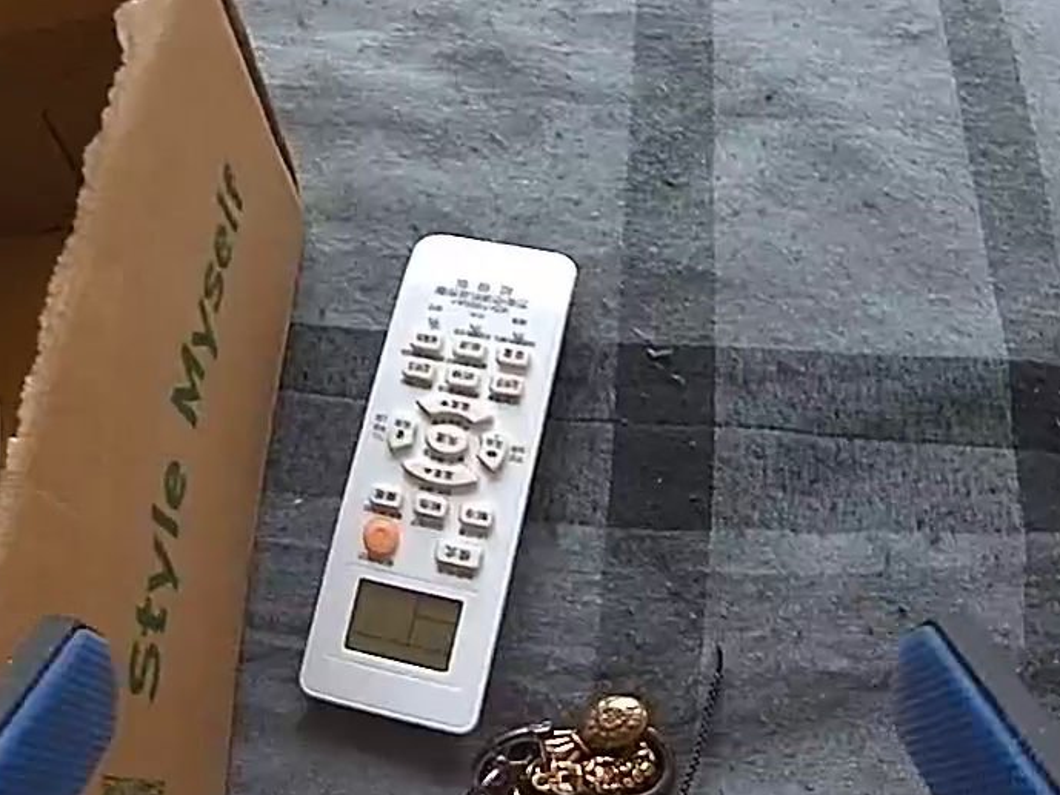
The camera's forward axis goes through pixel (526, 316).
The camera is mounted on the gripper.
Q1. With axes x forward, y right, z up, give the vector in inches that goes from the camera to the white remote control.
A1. (9.9, -0.5, -0.2)

